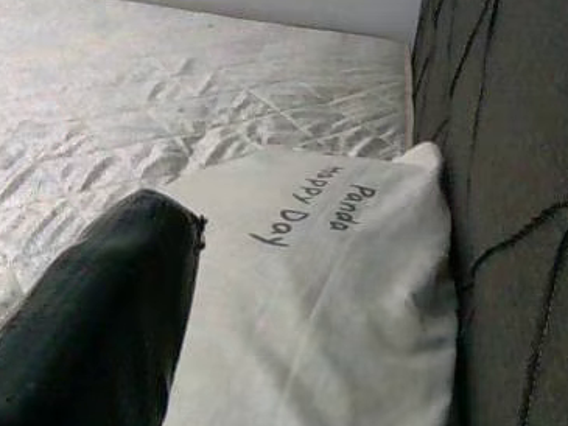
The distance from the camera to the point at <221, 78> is 108.2 cm.
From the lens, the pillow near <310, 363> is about 37.6 cm away.
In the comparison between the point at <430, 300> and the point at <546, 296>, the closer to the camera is the point at <546, 296>.
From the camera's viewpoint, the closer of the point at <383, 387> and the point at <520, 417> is the point at <520, 417>.
